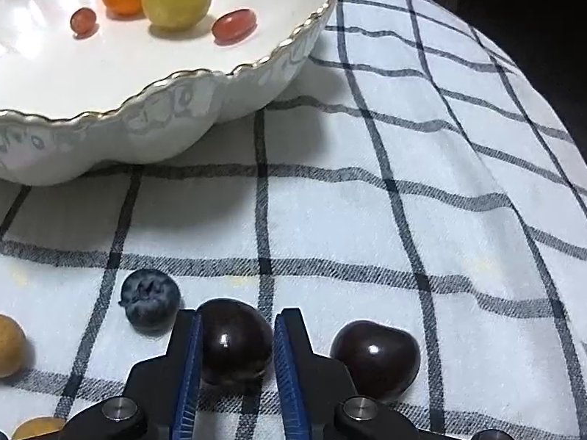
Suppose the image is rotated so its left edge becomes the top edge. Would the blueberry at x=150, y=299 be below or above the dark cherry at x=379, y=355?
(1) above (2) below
(1) above
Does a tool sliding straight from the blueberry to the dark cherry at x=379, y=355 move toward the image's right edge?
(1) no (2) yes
(2) yes
